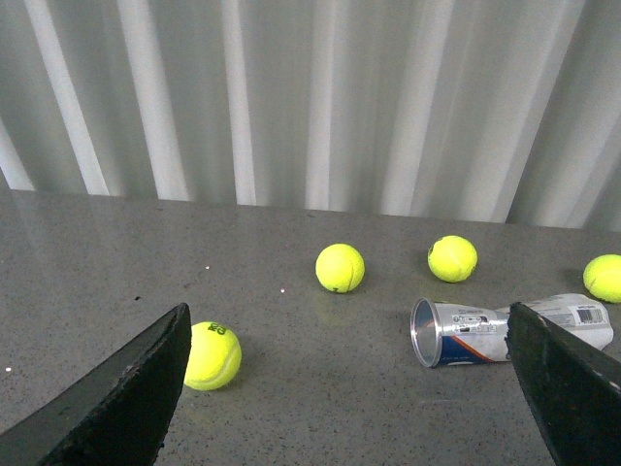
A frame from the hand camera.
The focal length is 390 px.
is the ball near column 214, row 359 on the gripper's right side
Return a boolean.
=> false
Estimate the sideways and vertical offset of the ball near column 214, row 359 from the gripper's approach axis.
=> left by 9.9 cm, then down by 21.4 cm
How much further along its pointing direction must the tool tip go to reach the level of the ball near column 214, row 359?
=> 18.4 cm
